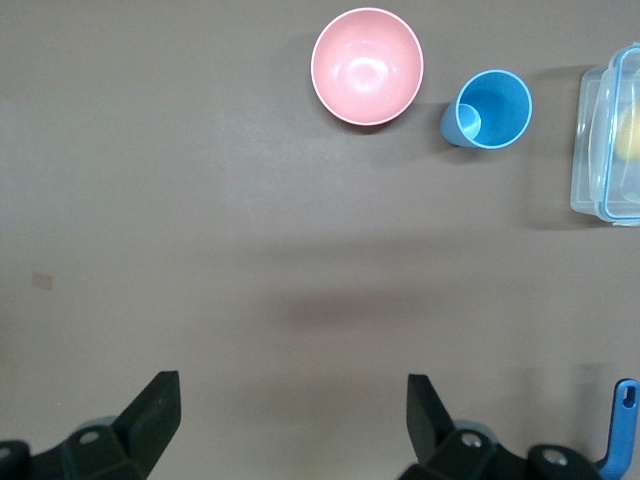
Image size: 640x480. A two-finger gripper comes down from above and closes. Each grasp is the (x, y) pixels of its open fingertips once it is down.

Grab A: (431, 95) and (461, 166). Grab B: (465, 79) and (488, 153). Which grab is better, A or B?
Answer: B

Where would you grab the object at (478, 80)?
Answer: [[454, 89], [479, 154]]

